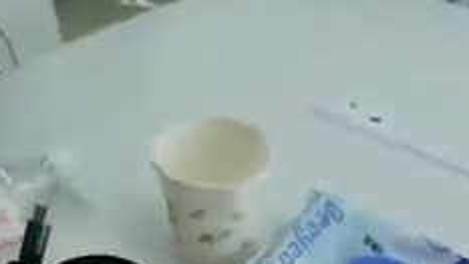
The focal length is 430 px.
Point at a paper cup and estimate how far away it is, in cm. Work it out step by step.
Location: (208, 162)
Endpoints: (200, 120), (238, 252)
Apparent span = sqrt((238 - 200)^2 + (252 - 120)^2) = 137 px
Real span ≈ 8.7 cm
Depth = focal length * real span / apparent span = 430 * 8.7 / 137 = 27.3 cm
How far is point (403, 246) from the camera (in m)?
0.25
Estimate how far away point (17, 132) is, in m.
0.47
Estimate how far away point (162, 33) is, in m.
0.66
